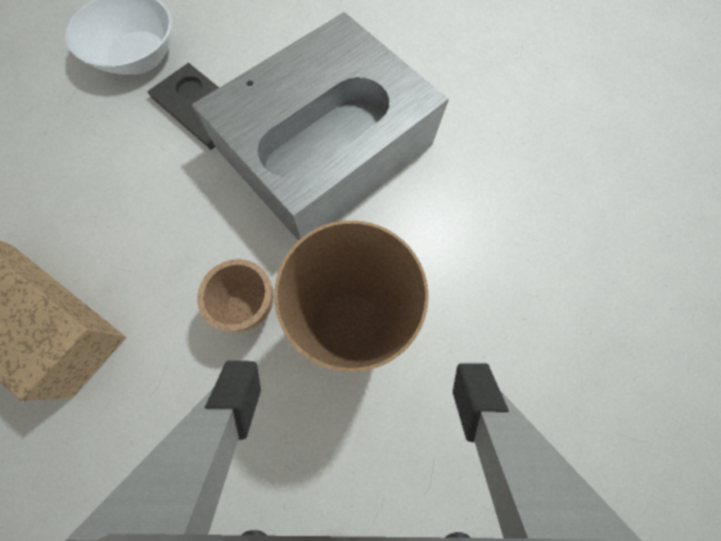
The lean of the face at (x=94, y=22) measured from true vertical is 33 deg.
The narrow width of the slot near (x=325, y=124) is 4.4 cm.
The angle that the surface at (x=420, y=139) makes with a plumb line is 0 deg.
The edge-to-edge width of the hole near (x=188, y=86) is 2.3 cm.
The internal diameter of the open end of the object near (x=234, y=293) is 3.8 cm.
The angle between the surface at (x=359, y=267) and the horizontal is 83 deg.
